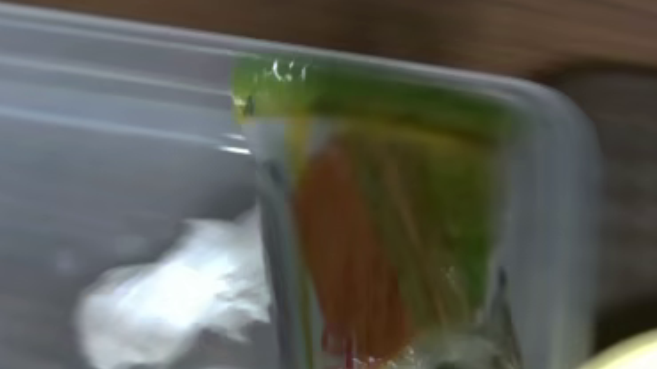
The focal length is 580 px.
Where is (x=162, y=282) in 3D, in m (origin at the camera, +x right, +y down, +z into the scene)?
(-0.065, 0.039, 0.222)

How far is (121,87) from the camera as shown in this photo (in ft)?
0.789

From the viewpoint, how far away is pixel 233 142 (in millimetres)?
240

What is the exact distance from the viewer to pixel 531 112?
248mm

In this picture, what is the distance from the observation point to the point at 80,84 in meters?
0.239

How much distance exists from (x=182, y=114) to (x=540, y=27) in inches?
6.28

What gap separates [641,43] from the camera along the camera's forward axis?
259 mm

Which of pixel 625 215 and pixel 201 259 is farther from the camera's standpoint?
pixel 625 215

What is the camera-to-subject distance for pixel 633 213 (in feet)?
0.809

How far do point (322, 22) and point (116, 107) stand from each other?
0.096 m

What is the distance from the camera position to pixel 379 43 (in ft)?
0.828

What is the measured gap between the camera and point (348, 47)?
0.825 feet

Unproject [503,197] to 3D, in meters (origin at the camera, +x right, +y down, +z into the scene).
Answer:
(0.071, 0.006, 0.242)

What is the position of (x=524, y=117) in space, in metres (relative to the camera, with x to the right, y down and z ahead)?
(0.081, -0.028, 0.247)

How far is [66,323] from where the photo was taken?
8.86 inches

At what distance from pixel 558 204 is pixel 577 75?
56 millimetres

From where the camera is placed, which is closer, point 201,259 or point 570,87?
point 201,259

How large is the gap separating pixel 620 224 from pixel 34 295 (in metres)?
0.242

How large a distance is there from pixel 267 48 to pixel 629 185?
0.163 meters

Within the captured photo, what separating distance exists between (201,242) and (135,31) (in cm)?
9.7
